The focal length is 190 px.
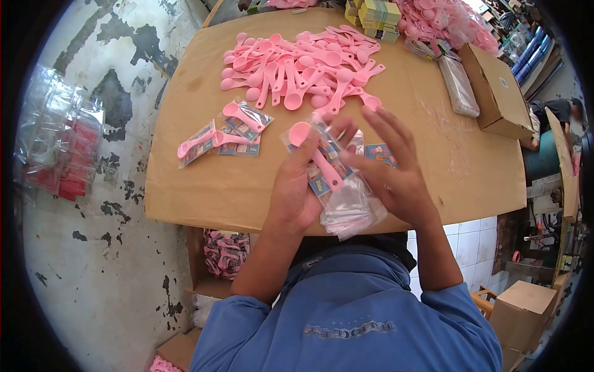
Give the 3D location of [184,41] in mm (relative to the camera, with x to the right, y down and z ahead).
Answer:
(-905, -1054, 926)

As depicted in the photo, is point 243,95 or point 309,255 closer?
point 243,95

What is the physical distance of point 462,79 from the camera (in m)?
0.329

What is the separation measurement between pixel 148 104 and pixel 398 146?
4.010 feet

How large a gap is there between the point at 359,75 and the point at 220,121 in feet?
1.054

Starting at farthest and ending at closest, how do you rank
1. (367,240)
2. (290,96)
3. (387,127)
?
(367,240) > (290,96) > (387,127)

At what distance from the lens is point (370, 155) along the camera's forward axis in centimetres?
34.6

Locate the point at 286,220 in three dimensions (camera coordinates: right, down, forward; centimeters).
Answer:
(-2.3, 5.1, 24.8)

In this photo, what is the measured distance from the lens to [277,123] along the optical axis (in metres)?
0.375

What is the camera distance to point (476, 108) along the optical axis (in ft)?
1.027

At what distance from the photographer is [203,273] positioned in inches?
37.12

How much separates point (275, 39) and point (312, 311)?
0.580 meters

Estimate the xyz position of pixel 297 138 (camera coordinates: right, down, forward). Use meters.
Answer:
(-0.010, -0.062, 0.271)

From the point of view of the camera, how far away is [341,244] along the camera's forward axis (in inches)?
18.53

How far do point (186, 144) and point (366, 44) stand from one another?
20.15 inches

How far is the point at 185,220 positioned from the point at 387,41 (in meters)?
0.696

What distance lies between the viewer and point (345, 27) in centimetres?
40.7

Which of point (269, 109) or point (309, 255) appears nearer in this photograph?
point (269, 109)

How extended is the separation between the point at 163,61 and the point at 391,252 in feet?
5.022

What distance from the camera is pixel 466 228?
111.5 centimetres

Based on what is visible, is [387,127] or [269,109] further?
[269,109]

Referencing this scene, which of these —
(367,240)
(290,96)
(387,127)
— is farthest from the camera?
(367,240)

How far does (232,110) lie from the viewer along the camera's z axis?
376mm
